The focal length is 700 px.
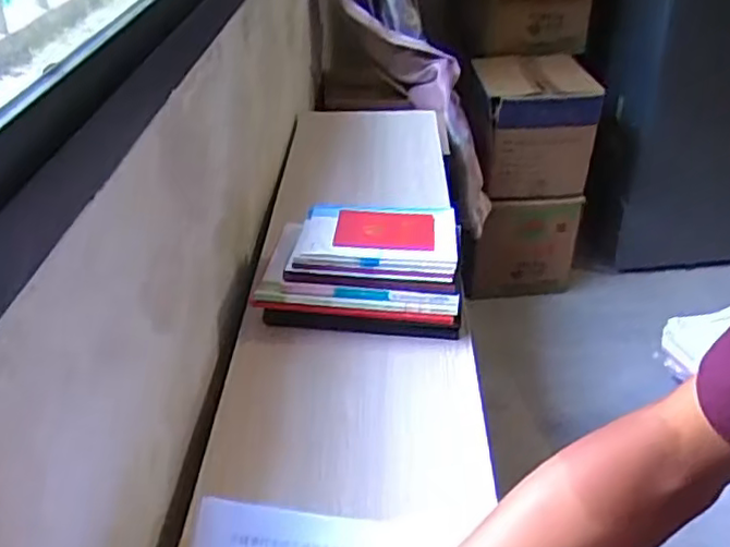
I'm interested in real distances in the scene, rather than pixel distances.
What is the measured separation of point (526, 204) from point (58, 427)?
169.7 centimetres

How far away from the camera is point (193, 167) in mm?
810

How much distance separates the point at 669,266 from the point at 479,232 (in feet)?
2.271

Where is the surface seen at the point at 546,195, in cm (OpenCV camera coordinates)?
(52.4, -22.5, 202.3)

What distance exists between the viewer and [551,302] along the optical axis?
6.996 ft

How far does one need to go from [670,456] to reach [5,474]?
385 mm

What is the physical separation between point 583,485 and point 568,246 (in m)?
1.809

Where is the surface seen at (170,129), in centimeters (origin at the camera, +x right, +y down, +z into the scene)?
(-20.0, -14.8, 72.0)

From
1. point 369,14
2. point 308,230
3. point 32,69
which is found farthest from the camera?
point 369,14

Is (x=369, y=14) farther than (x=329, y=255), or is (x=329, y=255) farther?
(x=369, y=14)

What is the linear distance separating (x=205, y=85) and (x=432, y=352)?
42.4 cm

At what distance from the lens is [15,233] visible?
0.430 m

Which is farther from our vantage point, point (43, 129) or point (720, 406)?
point (43, 129)

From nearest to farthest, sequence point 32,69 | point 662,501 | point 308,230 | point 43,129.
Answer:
point 662,501 → point 43,129 → point 32,69 → point 308,230

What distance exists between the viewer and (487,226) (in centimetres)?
197.6

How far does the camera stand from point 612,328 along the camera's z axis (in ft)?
6.674

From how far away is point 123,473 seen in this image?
1.992 feet

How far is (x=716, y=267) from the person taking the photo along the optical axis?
2228mm

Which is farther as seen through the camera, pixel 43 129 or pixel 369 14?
pixel 369 14

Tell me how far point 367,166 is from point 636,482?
128.2 cm

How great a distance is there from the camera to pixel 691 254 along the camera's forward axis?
2.216 meters

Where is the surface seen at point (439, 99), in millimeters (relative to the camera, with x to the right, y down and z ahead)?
(187, -435, 1752)

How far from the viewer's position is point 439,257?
0.867 m
